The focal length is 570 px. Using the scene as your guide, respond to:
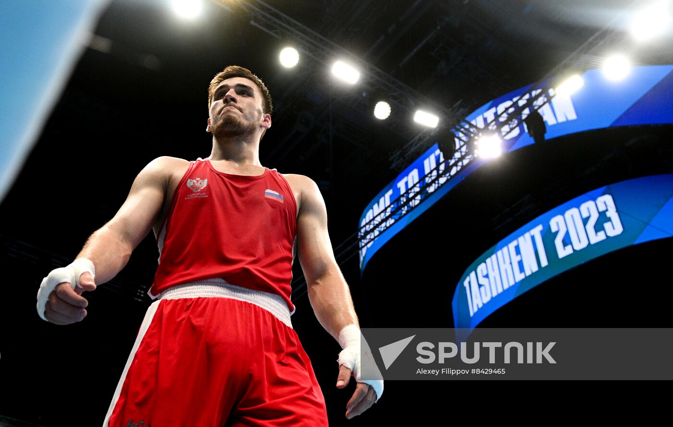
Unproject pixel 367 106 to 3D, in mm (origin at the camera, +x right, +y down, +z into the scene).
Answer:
(444, -1559, 8320)

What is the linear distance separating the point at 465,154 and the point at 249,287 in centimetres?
575

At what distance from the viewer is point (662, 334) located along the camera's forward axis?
671cm

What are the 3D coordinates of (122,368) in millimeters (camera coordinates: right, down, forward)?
(-3604, 2605, 9625)

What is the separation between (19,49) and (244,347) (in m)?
1.30

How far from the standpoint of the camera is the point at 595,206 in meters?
6.04

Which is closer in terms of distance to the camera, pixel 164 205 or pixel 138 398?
pixel 138 398

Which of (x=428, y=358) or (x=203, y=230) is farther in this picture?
(x=428, y=358)

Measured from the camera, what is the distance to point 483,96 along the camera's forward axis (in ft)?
27.9

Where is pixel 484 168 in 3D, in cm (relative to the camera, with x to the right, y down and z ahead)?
(182, -56, 704)

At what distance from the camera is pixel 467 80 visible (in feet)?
28.2

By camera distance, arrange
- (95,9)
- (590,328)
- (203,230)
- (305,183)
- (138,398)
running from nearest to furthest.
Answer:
(95,9)
(138,398)
(203,230)
(305,183)
(590,328)

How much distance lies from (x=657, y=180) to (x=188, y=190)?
5500 millimetres

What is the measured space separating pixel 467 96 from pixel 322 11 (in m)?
2.50

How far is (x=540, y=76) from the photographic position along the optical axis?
27.3 ft

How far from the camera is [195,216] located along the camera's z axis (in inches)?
71.4

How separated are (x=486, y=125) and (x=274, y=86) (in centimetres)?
349

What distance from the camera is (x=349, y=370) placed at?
1554 millimetres

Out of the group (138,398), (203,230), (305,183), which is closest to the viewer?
(138,398)

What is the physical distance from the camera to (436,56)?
838cm

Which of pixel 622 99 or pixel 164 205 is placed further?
pixel 622 99

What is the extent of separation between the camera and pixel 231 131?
2.13 meters

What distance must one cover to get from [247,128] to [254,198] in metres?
0.38
